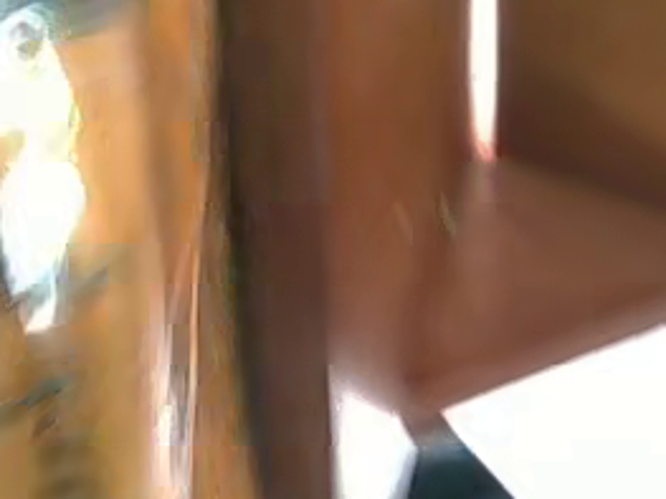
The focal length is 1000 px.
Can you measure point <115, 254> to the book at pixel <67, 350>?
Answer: 0.007 m.
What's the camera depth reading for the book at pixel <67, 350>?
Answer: 0.064 m.
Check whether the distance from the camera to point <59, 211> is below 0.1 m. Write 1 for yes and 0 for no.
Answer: 1
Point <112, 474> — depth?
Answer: 0.067 m.
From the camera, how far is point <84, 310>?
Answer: 0.063 m.
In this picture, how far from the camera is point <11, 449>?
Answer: 0.066 m.
